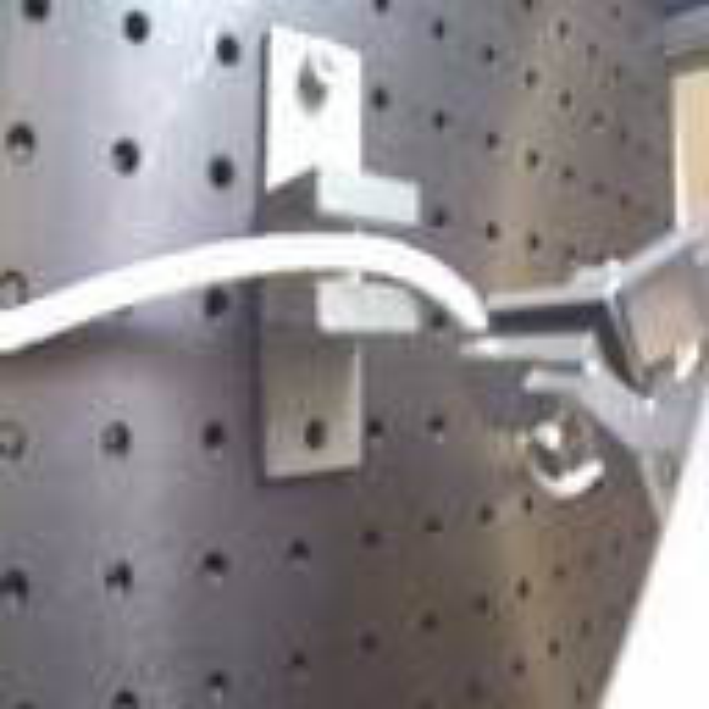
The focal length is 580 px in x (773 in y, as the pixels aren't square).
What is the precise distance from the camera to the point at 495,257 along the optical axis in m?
0.203

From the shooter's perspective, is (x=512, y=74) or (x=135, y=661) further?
(x=512, y=74)

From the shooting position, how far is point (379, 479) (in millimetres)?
173

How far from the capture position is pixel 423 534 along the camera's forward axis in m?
0.184

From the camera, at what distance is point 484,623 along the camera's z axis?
0.669ft

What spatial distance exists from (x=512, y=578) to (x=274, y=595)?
0.102 metres

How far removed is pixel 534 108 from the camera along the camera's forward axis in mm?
217

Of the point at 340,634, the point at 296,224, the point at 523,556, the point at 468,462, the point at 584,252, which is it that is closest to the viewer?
the point at 296,224

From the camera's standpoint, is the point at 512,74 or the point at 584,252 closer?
the point at 512,74

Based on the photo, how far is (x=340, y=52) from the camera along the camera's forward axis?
156 mm

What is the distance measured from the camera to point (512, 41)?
209 millimetres

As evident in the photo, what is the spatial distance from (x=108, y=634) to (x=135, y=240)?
0.071 meters

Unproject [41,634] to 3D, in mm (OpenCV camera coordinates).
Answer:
(-73, 48, 115)

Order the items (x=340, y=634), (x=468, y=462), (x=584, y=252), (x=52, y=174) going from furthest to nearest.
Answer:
(x=584, y=252) → (x=468, y=462) → (x=340, y=634) → (x=52, y=174)

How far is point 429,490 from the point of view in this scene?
0.185m

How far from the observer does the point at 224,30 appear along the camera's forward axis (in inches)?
5.52

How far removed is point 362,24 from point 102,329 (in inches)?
4.02

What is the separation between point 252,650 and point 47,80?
120 mm

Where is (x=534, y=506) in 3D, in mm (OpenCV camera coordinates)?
(69, 44, 221)

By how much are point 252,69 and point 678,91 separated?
29.3 cm

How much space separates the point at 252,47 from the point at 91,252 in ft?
0.194

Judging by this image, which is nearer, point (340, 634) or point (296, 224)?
point (296, 224)

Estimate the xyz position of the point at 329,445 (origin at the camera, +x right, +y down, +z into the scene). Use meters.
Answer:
(-0.008, 0.018, 0.156)
